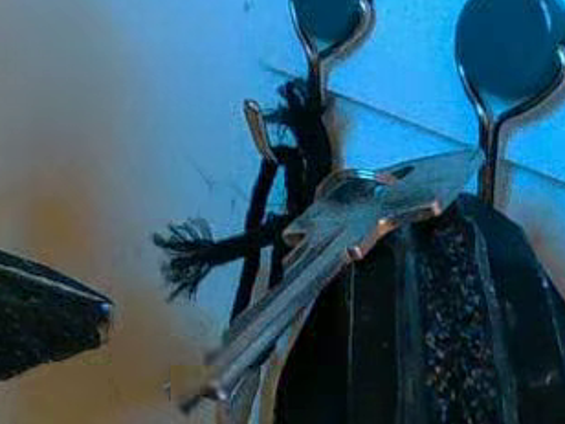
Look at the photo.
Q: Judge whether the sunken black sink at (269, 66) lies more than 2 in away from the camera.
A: Not found
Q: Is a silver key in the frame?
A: Yes
